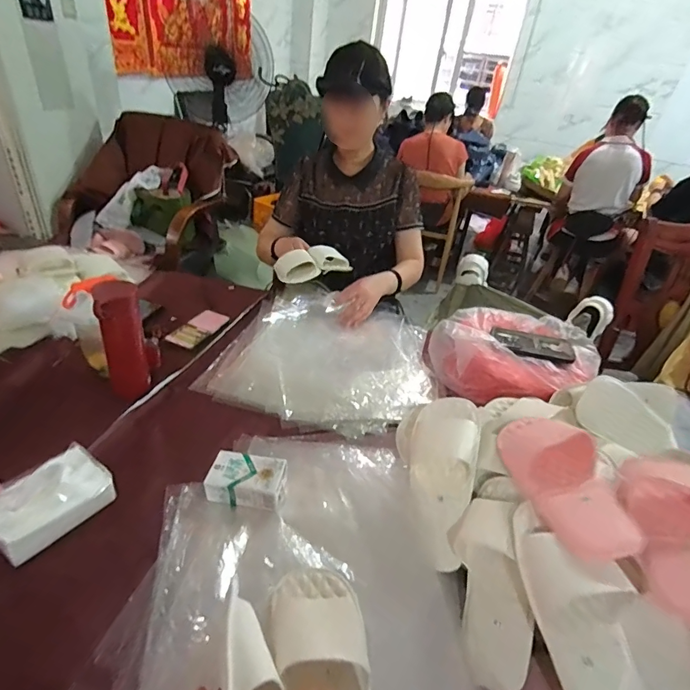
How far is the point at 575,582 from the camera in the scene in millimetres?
422

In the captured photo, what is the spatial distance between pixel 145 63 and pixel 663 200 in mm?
2776

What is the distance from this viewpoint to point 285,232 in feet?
4.046

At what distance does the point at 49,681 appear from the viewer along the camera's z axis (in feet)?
1.394

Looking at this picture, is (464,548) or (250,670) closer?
(250,670)

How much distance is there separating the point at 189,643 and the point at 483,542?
14.09 inches

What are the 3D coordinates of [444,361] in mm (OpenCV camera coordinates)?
(206, 35, 868)

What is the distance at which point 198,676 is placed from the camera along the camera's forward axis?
0.436m

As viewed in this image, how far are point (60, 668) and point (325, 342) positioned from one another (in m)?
0.647

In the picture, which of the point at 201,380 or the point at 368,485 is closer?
the point at 368,485

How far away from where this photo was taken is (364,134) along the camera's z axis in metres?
1.068

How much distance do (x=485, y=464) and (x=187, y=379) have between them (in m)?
0.558

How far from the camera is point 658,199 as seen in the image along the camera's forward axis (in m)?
2.053

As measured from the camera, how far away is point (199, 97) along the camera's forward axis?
2.472 metres

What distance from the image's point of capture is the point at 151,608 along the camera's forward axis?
48.1 centimetres

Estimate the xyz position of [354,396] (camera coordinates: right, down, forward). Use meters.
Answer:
(0.018, 0.096, 0.775)

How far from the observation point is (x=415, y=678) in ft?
1.498

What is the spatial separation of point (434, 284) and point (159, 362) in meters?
1.924

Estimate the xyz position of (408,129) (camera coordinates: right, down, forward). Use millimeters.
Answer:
(391, -1328, 2581)

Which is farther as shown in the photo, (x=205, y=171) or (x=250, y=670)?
(x=205, y=171)

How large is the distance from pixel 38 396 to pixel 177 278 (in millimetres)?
448

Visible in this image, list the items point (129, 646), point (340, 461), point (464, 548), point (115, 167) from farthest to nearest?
point (115, 167), point (340, 461), point (464, 548), point (129, 646)

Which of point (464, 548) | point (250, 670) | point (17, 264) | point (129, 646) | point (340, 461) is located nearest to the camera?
point (250, 670)
